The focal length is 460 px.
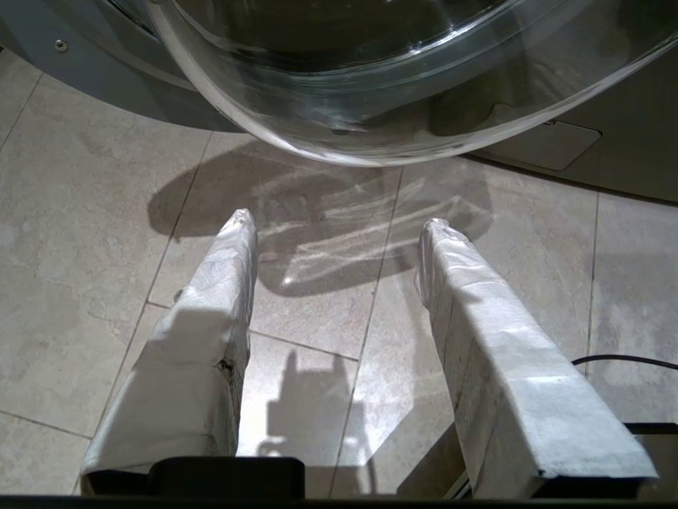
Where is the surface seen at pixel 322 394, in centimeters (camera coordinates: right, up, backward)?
(-2.5, -20.0, -65.6)

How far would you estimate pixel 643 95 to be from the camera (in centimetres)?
60.7

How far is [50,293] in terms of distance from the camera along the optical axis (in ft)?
2.146

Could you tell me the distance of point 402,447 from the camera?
25.39 inches

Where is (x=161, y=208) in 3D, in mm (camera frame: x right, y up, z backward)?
(-287, 74, -719)

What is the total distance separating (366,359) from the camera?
679mm

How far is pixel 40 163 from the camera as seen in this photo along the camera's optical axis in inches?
28.43

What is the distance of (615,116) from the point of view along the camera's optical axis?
646 mm

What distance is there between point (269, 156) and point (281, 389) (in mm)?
379

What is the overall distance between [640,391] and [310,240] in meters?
0.536

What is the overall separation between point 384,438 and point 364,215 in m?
0.337

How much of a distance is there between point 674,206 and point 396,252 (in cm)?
48.3

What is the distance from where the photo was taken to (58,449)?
587 millimetres

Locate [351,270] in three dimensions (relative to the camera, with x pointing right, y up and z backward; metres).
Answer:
(0.017, -0.024, -0.722)

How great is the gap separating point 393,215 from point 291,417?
1.152ft

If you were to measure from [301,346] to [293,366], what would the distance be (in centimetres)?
3.2

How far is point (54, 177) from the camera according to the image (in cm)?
71.7

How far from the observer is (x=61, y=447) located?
1.930 ft
